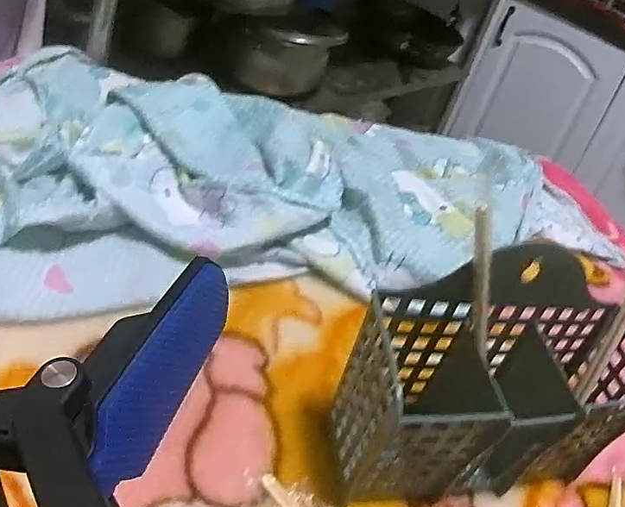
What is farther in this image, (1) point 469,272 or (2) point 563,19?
(2) point 563,19

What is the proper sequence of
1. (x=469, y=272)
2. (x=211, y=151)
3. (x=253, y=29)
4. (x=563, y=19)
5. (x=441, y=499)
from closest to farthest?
(x=469, y=272), (x=441, y=499), (x=211, y=151), (x=253, y=29), (x=563, y=19)

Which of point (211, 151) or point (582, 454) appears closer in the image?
point (582, 454)

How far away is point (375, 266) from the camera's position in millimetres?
436

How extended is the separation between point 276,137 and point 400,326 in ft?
0.776

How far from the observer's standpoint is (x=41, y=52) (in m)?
0.495

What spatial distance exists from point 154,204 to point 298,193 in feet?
0.389

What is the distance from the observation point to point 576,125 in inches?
51.85

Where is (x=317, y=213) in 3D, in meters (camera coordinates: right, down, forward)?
(0.004, -0.033, 0.435)

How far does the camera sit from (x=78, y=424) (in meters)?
0.075

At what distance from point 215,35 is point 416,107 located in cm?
84.5

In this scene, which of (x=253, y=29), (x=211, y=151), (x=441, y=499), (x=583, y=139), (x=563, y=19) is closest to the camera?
(x=441, y=499)

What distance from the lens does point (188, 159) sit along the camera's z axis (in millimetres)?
441

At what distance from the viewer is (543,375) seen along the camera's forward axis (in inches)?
11.28

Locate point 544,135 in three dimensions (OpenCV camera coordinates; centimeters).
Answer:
(66.0, -32.5, 139.4)

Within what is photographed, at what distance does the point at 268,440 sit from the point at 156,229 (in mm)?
171

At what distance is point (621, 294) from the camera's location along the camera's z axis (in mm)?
513

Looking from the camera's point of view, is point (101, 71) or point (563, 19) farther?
point (563, 19)

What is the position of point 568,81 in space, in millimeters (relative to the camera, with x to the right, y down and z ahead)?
(695, -457, 1277)

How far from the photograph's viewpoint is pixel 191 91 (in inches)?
19.28

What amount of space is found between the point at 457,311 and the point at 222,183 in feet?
0.712

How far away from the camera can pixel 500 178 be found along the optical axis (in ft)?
2.073

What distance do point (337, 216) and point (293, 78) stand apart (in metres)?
0.526
